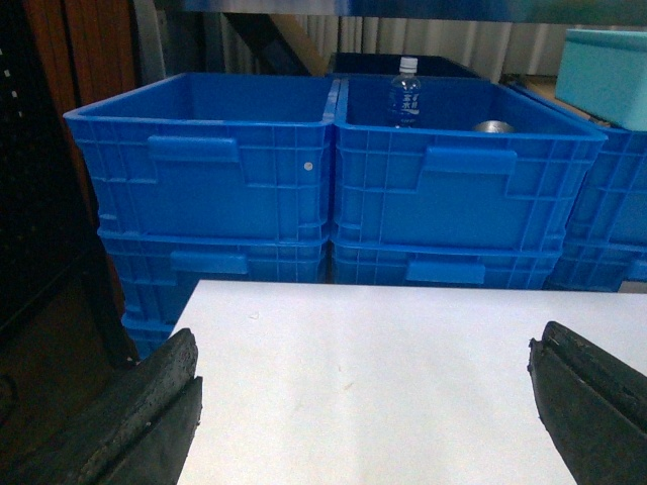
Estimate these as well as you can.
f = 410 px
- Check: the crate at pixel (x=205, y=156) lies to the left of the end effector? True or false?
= True.
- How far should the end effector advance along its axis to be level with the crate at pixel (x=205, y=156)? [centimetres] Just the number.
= 38.8
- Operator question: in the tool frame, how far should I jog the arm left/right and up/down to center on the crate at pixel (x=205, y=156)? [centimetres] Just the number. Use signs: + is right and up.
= -15.2, -7.5
